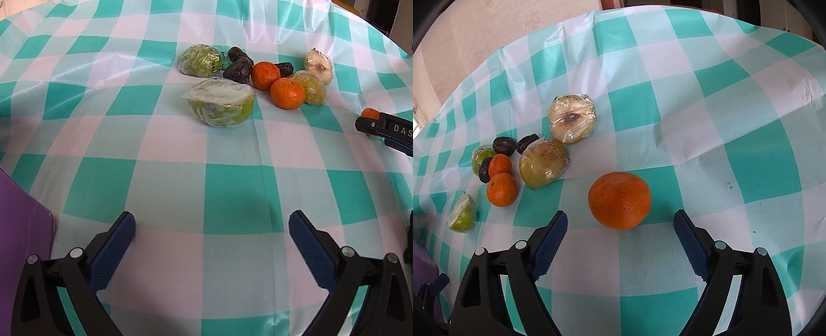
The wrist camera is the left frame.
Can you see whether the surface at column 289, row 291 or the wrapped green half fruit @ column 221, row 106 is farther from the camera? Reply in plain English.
Of the surface at column 289, row 291 and the wrapped green half fruit @ column 221, row 106, the camera is farther from the wrapped green half fruit @ column 221, row 106.
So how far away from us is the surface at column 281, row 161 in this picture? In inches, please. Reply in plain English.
Seen from the camera, the surface at column 281, row 161 lies at a depth of 6.3 in.
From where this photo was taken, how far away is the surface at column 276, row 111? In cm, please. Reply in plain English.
The distance between the lens and the surface at column 276, row 111 is 20.0 cm.
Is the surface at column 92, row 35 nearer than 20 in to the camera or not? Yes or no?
yes
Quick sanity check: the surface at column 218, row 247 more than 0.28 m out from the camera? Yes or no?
no
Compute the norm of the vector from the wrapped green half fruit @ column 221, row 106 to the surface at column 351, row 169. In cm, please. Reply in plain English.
The straight-line distance between the wrapped green half fruit @ column 221, row 106 and the surface at column 351, row 169 is 16.2 cm.
